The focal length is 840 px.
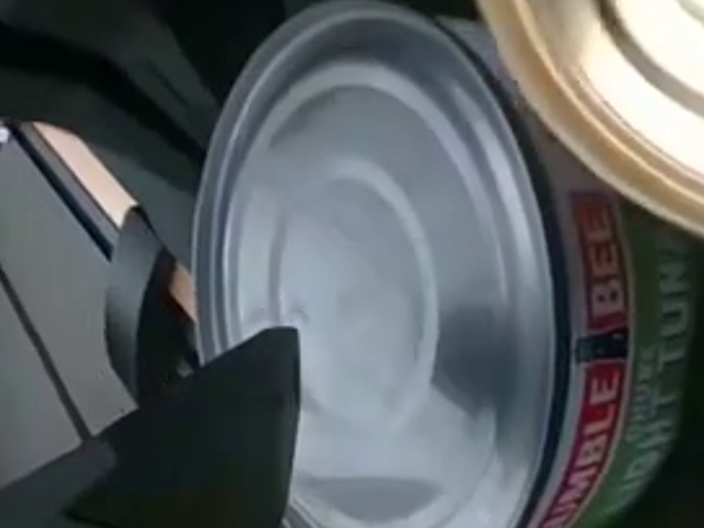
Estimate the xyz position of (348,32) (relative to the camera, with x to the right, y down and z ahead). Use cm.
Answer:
(0.0, -3.2, 11.3)

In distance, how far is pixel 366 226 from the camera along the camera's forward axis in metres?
0.115

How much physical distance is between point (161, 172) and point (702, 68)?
0.120m

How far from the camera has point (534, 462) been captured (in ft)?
0.317

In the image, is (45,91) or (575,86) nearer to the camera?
(575,86)

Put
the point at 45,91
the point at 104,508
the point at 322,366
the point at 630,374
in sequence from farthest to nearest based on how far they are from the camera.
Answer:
the point at 45,91, the point at 322,366, the point at 630,374, the point at 104,508

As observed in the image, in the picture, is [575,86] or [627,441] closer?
[575,86]

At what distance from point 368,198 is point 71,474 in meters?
0.056

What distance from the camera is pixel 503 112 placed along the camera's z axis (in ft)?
0.309

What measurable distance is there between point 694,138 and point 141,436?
0.183 feet

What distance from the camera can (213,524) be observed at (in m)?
0.078

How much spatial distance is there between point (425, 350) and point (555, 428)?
20mm

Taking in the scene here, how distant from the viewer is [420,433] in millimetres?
110

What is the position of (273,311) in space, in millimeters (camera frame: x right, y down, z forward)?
(-12, 7, 133)

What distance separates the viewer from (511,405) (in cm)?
9.8

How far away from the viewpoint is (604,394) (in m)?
0.097

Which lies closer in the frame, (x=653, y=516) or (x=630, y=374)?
(x=630, y=374)

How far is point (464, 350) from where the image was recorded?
4.07 inches

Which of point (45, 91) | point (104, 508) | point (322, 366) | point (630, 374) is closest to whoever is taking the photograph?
point (104, 508)

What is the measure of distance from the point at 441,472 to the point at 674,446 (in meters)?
0.036

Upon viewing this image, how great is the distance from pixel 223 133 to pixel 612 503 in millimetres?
82

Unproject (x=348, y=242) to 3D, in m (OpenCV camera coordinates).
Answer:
(0.000, -0.003, 0.118)

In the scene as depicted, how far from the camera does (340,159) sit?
118mm
